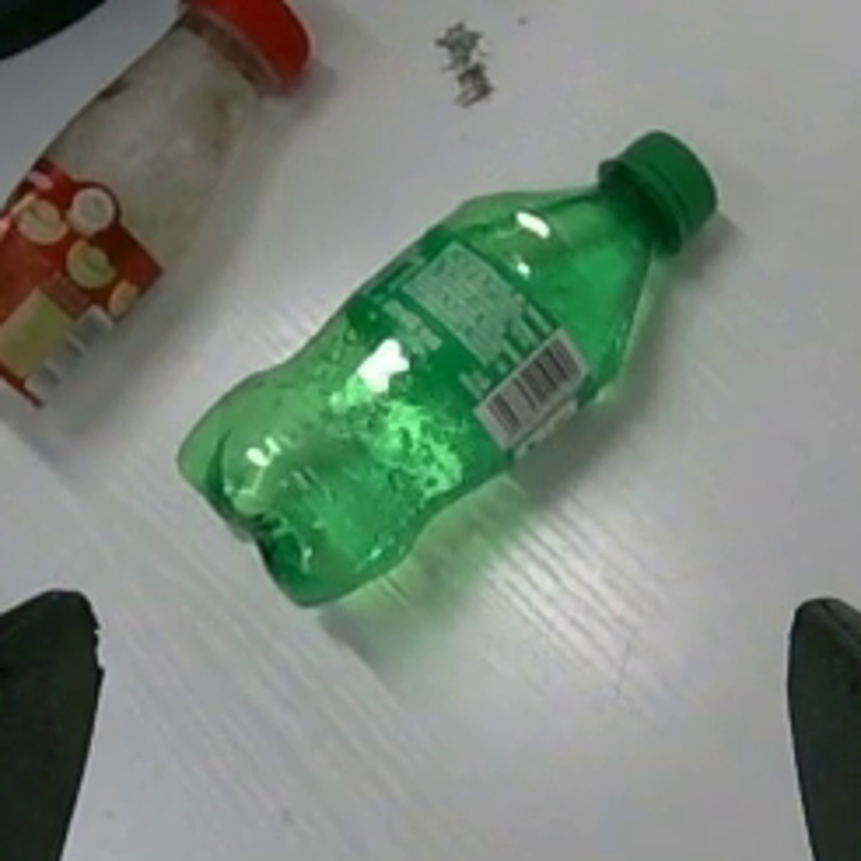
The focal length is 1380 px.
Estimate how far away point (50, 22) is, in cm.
46.0
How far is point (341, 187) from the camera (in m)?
0.423
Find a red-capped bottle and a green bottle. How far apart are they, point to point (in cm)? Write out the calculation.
Red-capped bottle: at (82, 236), depth ≈ 38.4 cm
Green bottle: at (432, 351), depth ≈ 33.9 cm
Offset across the image ≈ 10.6 cm
Depth offset = 38.4 - 33.9 = 4.5 cm
Total distance = sqrt(offset across the image^2 + depth offset^2) = sqrt(10.6^2 + 4.5^2) = 11.5 cm
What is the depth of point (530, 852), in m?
0.354
